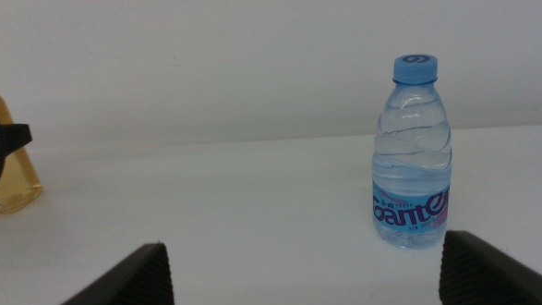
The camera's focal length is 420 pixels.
1. How far does the blue cap at <415, 66> sit from the gripper fingertips?
A. 49.6 cm B. 23.3 cm
B
